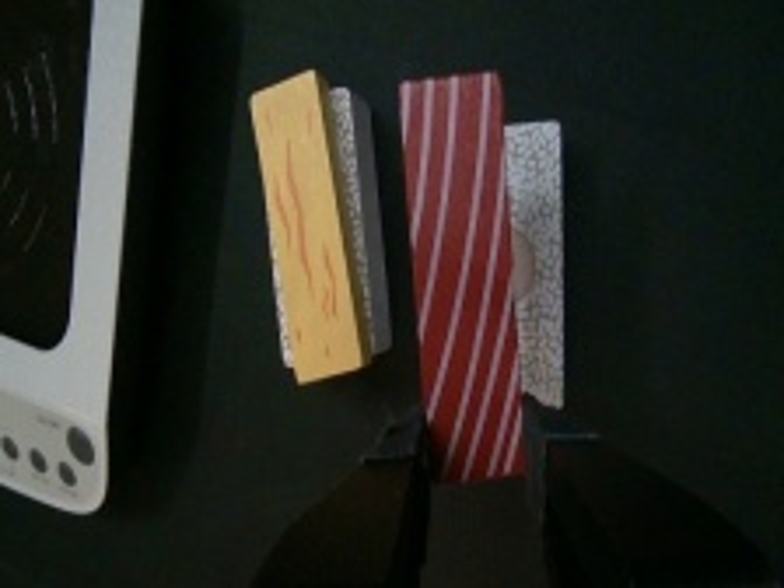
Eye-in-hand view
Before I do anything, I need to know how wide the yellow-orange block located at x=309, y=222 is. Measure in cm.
about 2.6 cm

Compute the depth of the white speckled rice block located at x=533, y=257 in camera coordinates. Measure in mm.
about 177 mm

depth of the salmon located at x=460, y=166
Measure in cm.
about 12.9 cm

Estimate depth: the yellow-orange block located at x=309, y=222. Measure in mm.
about 184 mm

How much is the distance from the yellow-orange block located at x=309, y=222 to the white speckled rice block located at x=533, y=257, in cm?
about 7.5 cm

